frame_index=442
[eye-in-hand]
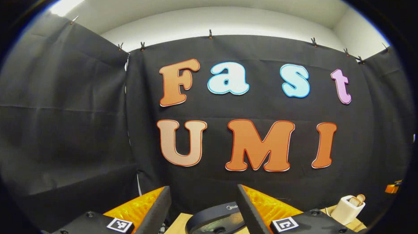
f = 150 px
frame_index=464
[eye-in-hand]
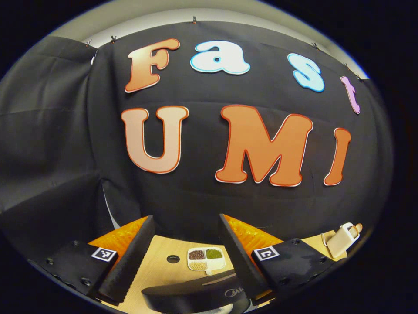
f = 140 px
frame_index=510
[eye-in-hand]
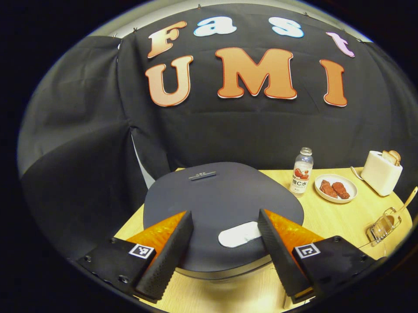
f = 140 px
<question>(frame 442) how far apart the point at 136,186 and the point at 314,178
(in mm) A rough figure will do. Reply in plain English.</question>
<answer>~1174 millimeters</answer>
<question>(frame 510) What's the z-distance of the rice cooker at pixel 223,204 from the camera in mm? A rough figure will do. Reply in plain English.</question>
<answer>Estimated at 168 millimeters.</answer>
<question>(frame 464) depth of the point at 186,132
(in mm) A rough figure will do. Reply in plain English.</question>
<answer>Approximately 486 millimeters.</answer>
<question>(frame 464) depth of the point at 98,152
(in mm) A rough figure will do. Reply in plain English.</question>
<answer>Roughly 570 millimeters.</answer>
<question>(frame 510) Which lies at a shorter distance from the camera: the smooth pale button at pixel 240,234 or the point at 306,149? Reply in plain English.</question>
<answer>The smooth pale button at pixel 240,234 is in front.</answer>
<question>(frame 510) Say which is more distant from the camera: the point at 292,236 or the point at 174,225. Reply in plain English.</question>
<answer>Probably the point at 174,225.</answer>
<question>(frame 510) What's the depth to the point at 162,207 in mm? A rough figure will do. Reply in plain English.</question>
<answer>169 millimeters from the camera.</answer>
